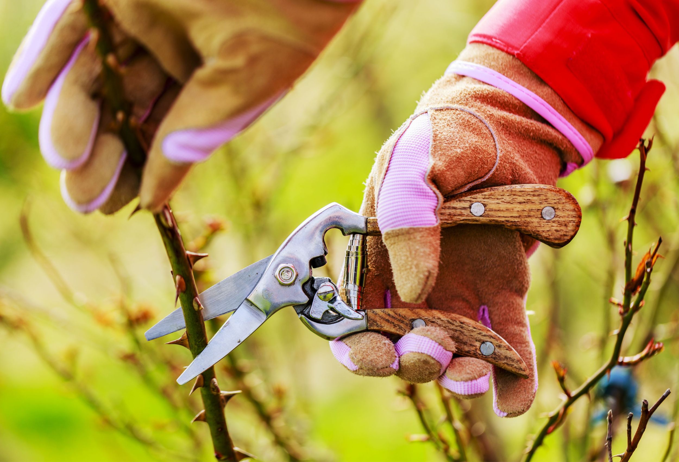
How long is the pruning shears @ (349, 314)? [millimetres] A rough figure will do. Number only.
190
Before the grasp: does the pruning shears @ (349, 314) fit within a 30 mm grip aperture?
No.
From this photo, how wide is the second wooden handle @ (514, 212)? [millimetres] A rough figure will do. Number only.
18
